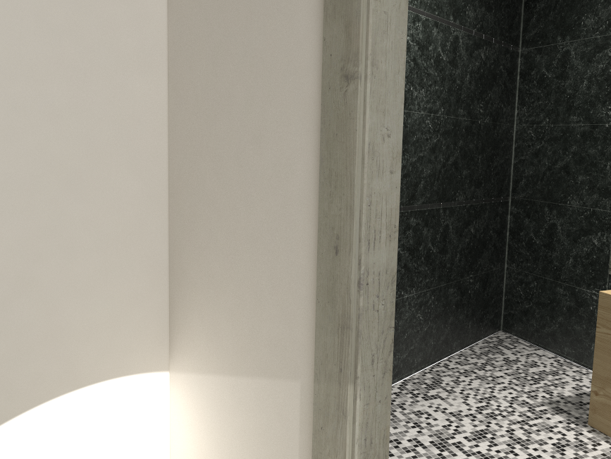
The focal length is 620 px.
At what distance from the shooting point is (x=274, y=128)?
1830mm

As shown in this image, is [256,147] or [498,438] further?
[498,438]

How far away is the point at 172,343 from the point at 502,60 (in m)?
3.10

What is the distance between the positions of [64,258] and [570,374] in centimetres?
309

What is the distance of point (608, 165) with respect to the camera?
3.67 metres

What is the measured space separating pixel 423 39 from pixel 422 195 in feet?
3.01

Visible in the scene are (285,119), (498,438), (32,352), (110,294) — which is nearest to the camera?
(285,119)

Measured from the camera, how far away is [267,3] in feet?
5.97

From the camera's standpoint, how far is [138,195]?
232cm

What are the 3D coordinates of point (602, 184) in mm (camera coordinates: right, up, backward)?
(1903, 292, -3719)

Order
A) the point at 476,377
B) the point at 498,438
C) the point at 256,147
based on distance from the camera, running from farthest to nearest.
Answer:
the point at 476,377, the point at 498,438, the point at 256,147

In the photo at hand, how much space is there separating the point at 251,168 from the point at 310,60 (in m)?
0.41

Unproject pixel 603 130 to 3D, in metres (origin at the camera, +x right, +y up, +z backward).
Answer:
(1.90, 0.64, -3.70)

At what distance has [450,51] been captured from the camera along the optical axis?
147 inches

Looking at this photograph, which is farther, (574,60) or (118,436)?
(574,60)

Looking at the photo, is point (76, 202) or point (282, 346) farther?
point (76, 202)

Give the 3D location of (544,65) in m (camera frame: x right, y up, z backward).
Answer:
(1.70, 1.18, -4.21)

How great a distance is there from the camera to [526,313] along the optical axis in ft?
14.6

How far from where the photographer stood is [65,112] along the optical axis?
6.91ft

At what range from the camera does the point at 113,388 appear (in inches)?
92.0

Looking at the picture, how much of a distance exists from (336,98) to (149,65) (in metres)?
0.98

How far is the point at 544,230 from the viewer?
167 inches

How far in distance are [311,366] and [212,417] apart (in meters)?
0.66
